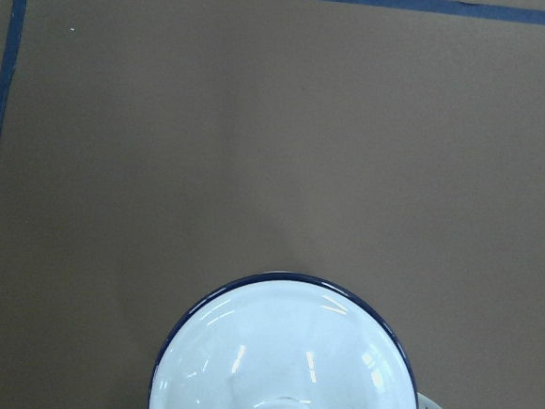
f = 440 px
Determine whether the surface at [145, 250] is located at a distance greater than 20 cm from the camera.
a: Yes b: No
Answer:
a
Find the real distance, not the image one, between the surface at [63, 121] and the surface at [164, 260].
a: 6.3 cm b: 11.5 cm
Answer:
b
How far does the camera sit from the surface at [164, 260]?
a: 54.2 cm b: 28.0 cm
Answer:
b
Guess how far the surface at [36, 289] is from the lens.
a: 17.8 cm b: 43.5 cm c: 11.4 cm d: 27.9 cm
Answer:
d
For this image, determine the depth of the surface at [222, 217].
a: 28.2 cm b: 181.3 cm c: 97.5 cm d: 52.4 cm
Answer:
a
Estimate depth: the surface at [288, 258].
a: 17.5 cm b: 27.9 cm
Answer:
b
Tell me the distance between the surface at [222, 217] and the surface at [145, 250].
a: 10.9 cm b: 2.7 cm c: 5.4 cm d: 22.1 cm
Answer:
c
